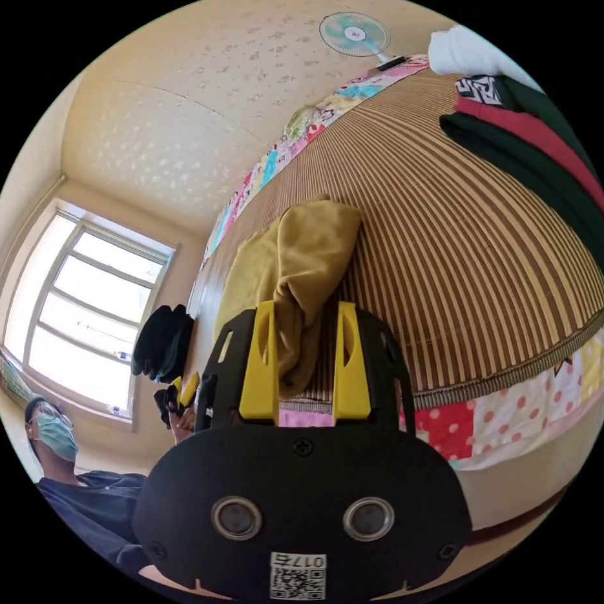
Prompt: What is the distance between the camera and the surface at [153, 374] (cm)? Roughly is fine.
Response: 77 centimetres

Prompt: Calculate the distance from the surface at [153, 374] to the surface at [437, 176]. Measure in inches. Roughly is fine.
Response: 53 inches

